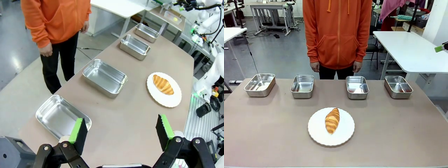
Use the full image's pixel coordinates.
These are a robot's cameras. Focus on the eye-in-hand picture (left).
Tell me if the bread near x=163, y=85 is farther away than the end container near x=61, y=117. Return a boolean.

true

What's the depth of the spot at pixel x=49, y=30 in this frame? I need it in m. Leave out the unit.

0.65

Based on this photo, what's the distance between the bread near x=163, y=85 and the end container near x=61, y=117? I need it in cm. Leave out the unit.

51

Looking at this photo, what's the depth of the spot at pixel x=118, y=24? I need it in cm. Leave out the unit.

271

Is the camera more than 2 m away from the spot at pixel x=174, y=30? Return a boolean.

true

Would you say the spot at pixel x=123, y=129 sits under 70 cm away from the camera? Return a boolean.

true

